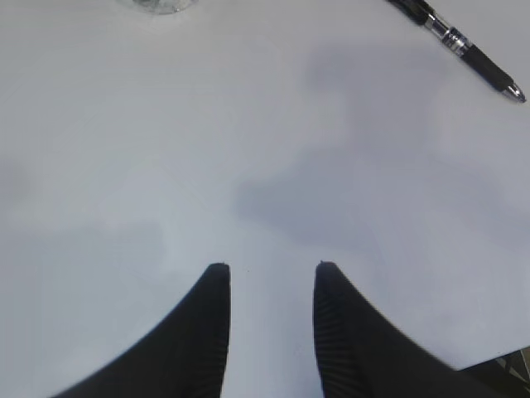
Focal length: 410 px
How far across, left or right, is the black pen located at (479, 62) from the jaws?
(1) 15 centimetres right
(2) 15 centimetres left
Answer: 1
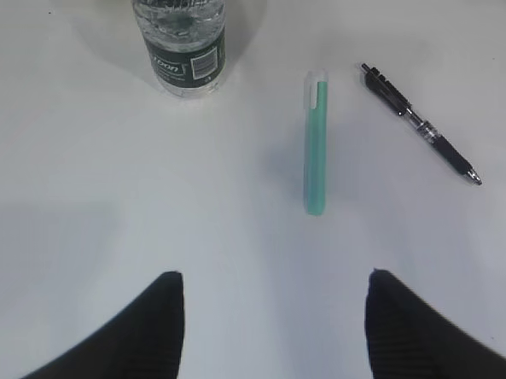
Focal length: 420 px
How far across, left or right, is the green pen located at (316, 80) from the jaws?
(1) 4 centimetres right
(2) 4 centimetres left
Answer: 1
